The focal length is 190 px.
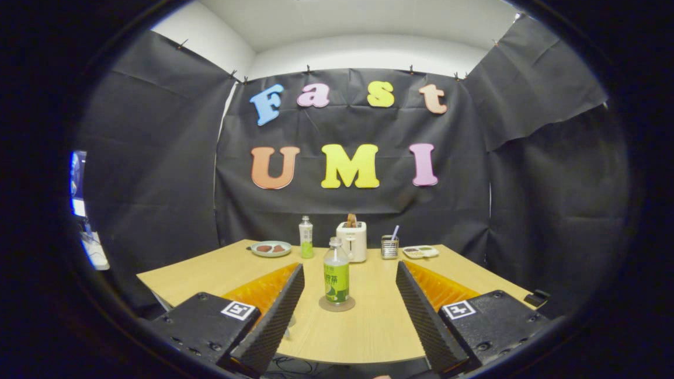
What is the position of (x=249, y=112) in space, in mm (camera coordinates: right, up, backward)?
(-650, 634, -1155)

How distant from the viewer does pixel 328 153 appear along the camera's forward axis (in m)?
1.069

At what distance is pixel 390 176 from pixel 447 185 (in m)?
0.347

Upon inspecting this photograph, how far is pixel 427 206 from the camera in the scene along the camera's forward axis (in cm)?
96.5

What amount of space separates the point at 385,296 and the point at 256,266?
49.8 cm

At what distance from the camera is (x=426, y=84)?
3.266 ft

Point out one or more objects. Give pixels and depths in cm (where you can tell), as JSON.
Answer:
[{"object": "round coaster", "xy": [337, 304], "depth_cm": 39.3}, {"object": "white toaster", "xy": [351, 242], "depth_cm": 71.5}, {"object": "plate", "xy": [271, 249], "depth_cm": 81.9}, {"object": "metal cup", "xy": [389, 246], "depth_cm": 75.2}, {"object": "small tray", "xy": [420, 252], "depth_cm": 71.0}, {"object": "wooden table", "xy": [207, 276]}]

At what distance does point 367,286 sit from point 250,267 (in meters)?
0.448

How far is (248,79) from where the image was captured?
1.304 metres

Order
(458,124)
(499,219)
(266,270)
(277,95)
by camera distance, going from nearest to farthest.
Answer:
(266,270) < (499,219) < (458,124) < (277,95)

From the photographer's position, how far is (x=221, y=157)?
1110 mm

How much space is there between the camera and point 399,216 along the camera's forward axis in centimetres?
98.9

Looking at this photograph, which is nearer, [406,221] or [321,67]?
[406,221]

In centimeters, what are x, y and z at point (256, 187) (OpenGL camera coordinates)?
(-49.4, 1.1, -108.4)

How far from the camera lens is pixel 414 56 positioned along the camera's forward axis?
3.584 ft

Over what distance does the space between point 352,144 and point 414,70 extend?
0.897 meters

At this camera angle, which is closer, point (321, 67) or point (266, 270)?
point (266, 270)

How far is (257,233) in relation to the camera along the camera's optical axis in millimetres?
1063
